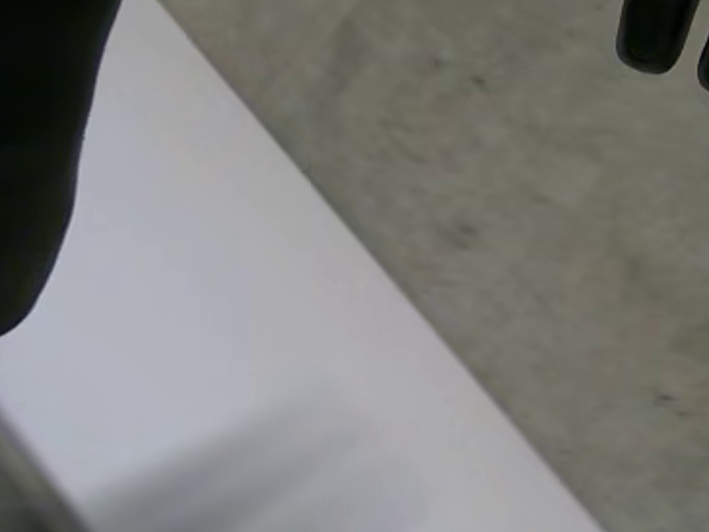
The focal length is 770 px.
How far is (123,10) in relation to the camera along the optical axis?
67.5cm

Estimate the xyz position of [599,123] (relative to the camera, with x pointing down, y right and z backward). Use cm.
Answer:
(-10.7, 18.3, -55.7)

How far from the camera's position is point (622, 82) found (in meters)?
0.546

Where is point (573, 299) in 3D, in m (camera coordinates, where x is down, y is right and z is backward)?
(0.026, 0.170, -0.580)

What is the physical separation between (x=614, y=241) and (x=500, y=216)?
92 millimetres

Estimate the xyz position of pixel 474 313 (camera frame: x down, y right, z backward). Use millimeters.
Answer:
(39, 99, -620)

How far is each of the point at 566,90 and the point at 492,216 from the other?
113 mm

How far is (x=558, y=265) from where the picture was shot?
58.3 cm

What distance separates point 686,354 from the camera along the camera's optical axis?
0.544m

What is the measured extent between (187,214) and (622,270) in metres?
0.317

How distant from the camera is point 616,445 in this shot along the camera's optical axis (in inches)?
22.69

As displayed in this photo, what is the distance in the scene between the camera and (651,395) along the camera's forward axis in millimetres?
560

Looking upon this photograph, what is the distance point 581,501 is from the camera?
0.593 m

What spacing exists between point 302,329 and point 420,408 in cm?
10.4

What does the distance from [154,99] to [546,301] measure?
0.341 metres

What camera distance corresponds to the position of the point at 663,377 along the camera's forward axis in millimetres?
555

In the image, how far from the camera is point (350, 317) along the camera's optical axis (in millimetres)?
568

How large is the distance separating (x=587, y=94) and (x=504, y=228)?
12.1cm
